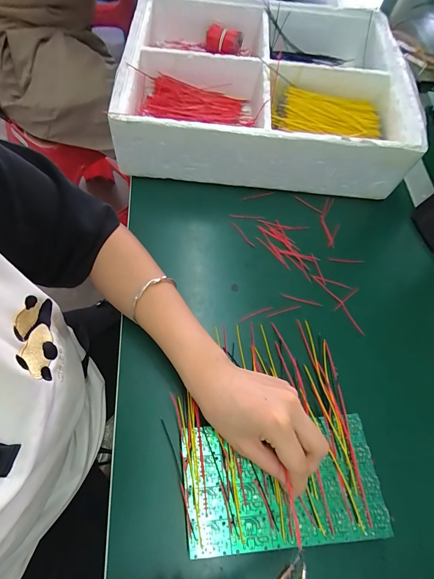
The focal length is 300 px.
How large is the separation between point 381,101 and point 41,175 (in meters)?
0.46

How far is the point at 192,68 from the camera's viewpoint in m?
0.47

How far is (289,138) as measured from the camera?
1.281 feet

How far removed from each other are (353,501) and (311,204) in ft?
1.18

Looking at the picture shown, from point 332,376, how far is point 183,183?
0.32 meters

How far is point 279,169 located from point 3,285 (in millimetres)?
352

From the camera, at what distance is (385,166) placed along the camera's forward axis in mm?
419

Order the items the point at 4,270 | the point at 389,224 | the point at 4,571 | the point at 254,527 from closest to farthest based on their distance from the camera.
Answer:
the point at 4,270 → the point at 254,527 → the point at 4,571 → the point at 389,224

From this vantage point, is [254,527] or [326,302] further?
[326,302]

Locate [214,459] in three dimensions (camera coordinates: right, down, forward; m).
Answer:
(-0.003, 0.157, 0.257)

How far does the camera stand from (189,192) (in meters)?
0.45

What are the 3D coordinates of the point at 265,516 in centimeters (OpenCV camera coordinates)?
(4.2, 19.7, 24.0)

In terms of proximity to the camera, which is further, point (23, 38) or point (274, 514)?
point (23, 38)

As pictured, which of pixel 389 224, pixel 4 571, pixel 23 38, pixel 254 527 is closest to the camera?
pixel 254 527

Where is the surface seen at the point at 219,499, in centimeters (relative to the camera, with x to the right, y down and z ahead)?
(0.2, 18.5, 24.1)

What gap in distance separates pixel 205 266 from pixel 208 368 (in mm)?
158

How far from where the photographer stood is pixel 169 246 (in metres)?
0.41

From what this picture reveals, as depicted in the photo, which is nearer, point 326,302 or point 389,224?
point 326,302

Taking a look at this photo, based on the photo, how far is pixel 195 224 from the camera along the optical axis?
0.44 metres

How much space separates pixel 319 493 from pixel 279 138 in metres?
0.38

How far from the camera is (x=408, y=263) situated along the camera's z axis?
0.43 meters

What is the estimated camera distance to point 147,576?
224 mm

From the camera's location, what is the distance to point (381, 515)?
25.2 cm
